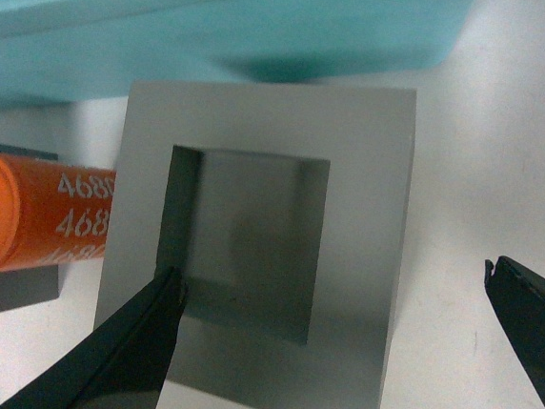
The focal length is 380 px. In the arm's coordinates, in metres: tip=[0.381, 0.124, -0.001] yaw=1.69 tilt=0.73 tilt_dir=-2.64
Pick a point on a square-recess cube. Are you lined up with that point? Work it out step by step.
Square-recess cube: pixel (365, 191)
Spot straight below the gripper: (322, 269)
Offset right in the image: about 0.012 m
Offset up in the image: about 0.022 m
Image right, in the arm's axes = (cos(yaw), sin(yaw)) = (cos(1.69), sin(1.69)) = (-0.119, 0.993)
Image up, in the arm's axes = (-sin(yaw), cos(yaw)) = (-0.993, -0.119)
Move = offset right * image right + offset up * image up = 0.012 * (-0.119, 0.993) + 0.022 * (-0.993, -0.119) = (-0.023, 0.009) m
New position = tip + move = (0.381, 0.124) + (-0.023, 0.009) = (0.358, 0.133) m
Length of the move = sqrt((-0.023)^2 + 0.009^2) = 0.025 m
Lined up (within 0.02 m)? 0.025 >= 0.02, so no
